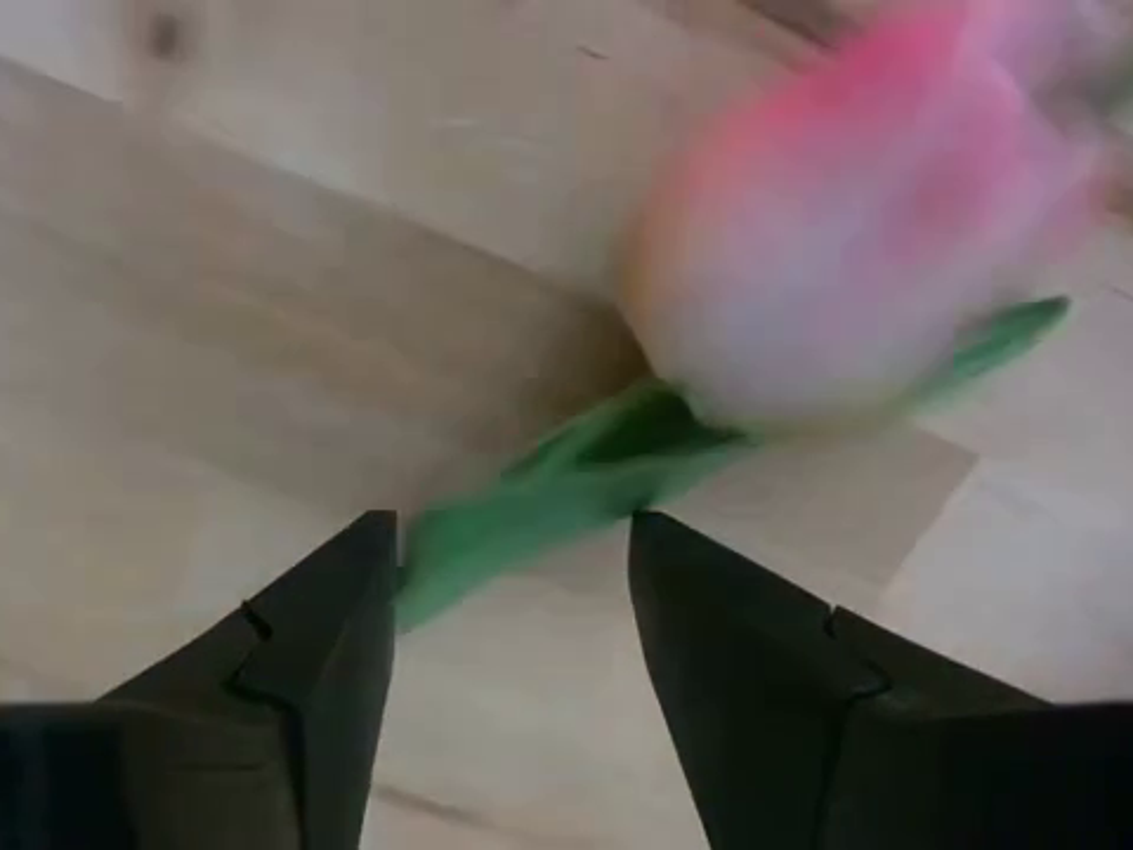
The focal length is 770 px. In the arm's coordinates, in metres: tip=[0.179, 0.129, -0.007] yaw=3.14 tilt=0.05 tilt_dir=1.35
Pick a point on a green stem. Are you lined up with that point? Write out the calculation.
Green stem: pixel (520, 511)
Going straight down, the gripper lands at: (528, 520)
Error right in the picture ≈ -0.001 m
Error up in the picture ≈ 0.001 m
Picture right, in the arm's axes = (cos(yaw), sin(yaw)) = (cos(3.14), sin(3.14)) = (-1.000, 0.002)
Picture up, in the arm's axes = (-sin(yaw), cos(yaw)) = (-0.002, -1.000)
Move = error right * picture right + error up * picture up = -0.001 * (-1.000, 0.002) + 0.001 * (-0.002, -1.000) = (0.001, -0.001) m
Goal = tip + move = (0.179, 0.129) + (0.001, -0.001) = (0.180, 0.128) m
Length of the move = sqrt(0.001^2 + (-0.001)^2) = 0.001 m
Lined up (within 0.02 m)? 0.001 < 0.02, so yes
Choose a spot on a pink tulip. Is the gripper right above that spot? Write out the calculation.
Pink tulip: pixel (879, 225)
Going straight down, the gripper lands at: (528, 520)
Error right in the picture ≈ 0.035 m
Error up in the picture ≈ 0.046 m
Picture right, in the arm's axes = (cos(yaw), sin(yaw)) = (cos(3.14), sin(3.14)) = (-1.000, 0.002)
Picture up, in the arm's axes = (-sin(yaw), cos(yaw)) = (-0.002, -1.000)
Move = error right * picture right + error up * picture up = 0.035 * (-1.000, 0.002) + 0.046 * (-0.002, -1.000) = (-0.035, -0.046) m
Goal = tip + move = (0.179, 0.129) + (-0.035, -0.046) = (0.144, 0.083) m
Length of the move = sqrt((-0.035)^2 + (-0.046)^2) = 0.058 m
Lined up (within 0.02 m)? 0.058 >= 0.02, so no
